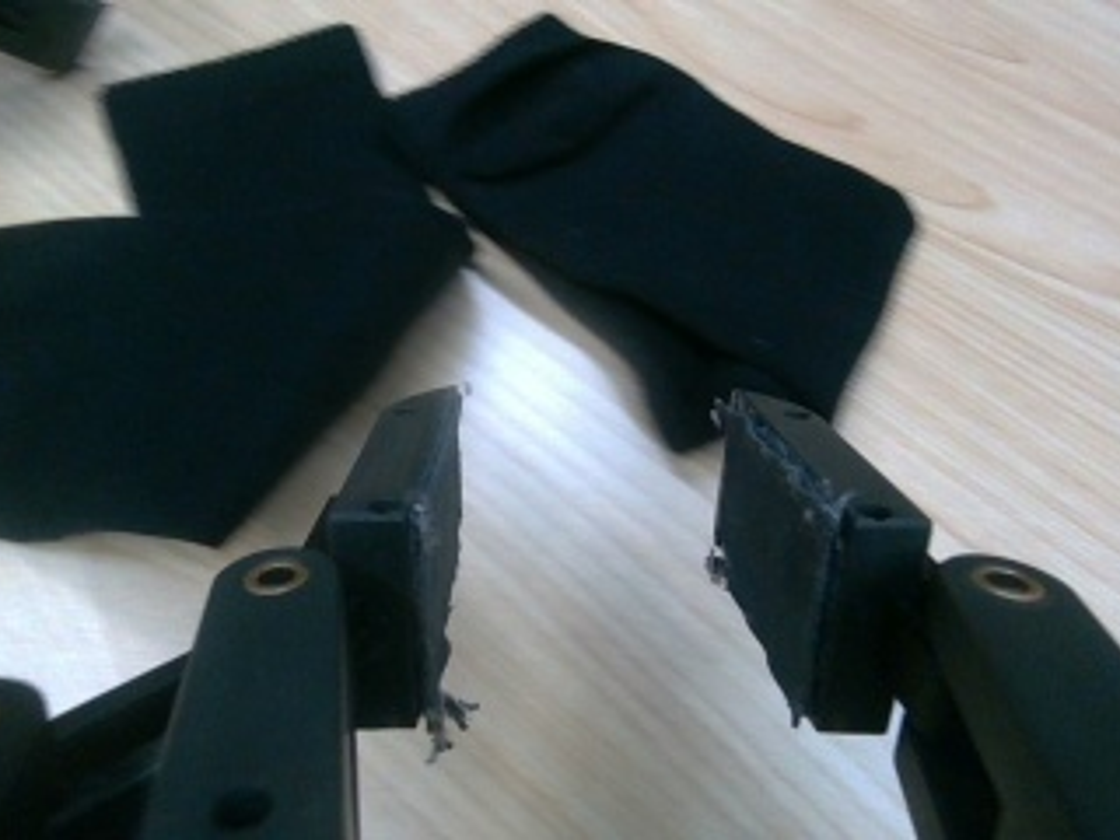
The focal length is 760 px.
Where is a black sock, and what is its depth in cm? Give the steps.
Pixel: (715, 243)
Edges: (397, 103), (855, 358)
Size in the image = sqrt((855 - 397)^2 + (358 - 103)^2) = 524 px
Real size ≈ 13.4 cm
Distance from the camera = focal length * real size / size in the image = 760 * 13.4 / 524 = 19.4 cm
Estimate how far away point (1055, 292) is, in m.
0.199
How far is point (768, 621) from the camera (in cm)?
8.5
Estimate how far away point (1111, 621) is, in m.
0.161
